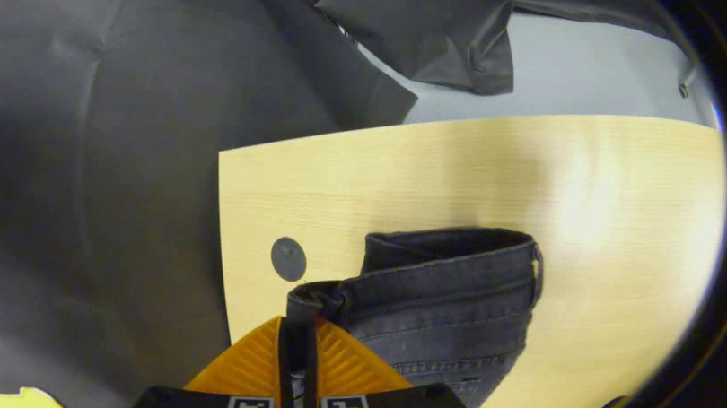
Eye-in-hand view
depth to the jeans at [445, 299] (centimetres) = 18
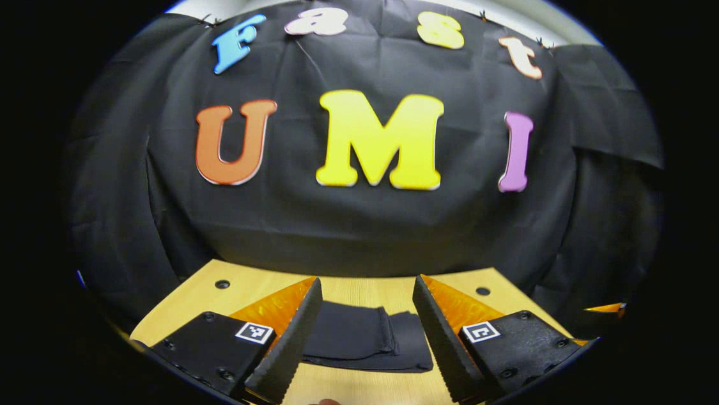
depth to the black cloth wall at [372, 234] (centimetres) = 55
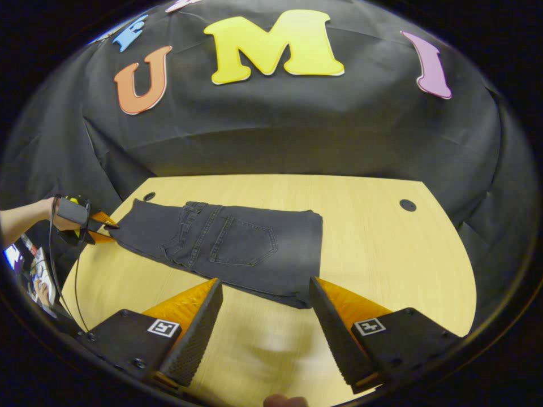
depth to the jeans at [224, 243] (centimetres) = 33
